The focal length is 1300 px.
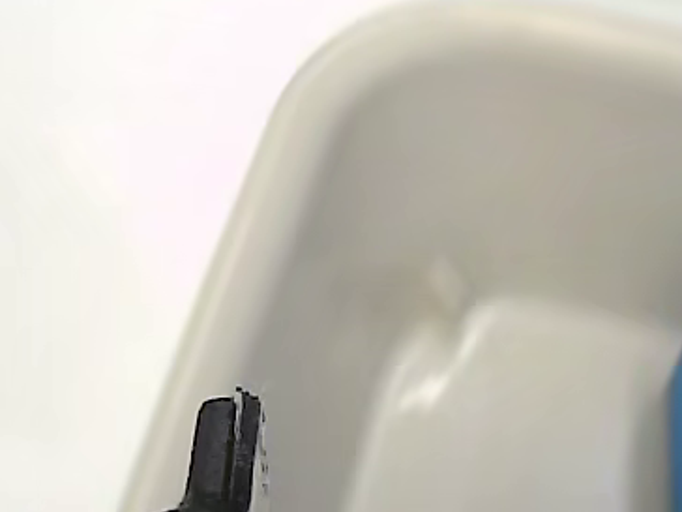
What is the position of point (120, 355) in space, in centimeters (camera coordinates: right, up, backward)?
(-5.0, -2.3, -29.2)

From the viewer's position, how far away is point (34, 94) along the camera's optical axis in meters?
0.335

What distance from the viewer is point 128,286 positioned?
0.302 metres

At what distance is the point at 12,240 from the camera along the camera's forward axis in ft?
1.018

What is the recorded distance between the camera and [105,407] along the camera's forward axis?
28.5 cm

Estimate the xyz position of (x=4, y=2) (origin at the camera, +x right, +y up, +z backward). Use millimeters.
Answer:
(-97, 72, -353)

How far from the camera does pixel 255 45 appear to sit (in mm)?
338

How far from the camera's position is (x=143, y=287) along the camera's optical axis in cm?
30.2

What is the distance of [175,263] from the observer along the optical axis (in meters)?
0.305

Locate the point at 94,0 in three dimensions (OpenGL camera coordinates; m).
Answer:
(-0.069, 0.071, -0.351)

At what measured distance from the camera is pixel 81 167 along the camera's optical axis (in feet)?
1.054

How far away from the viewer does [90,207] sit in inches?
12.38
